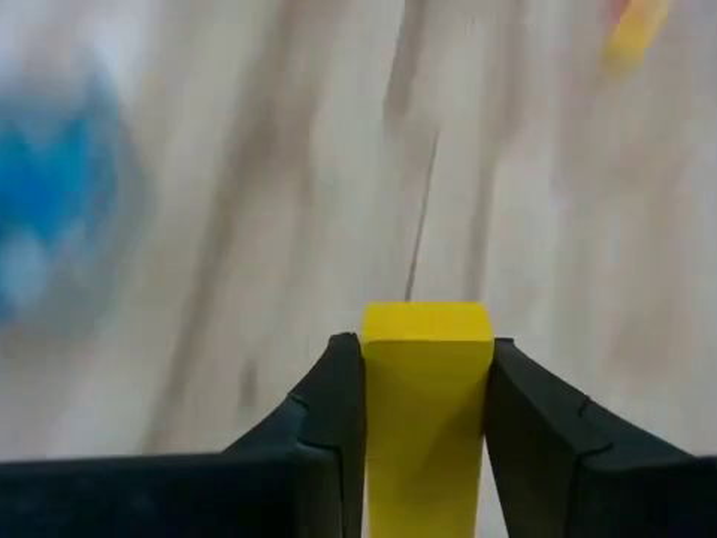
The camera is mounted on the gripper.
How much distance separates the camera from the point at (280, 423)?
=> roughly 6.7 cm
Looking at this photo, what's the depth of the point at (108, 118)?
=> roughly 30.1 cm
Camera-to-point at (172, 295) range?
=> roughly 29.5 cm
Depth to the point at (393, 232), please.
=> roughly 31.7 cm
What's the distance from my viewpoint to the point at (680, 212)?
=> roughly 33.4 cm
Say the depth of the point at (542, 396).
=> roughly 7.4 cm
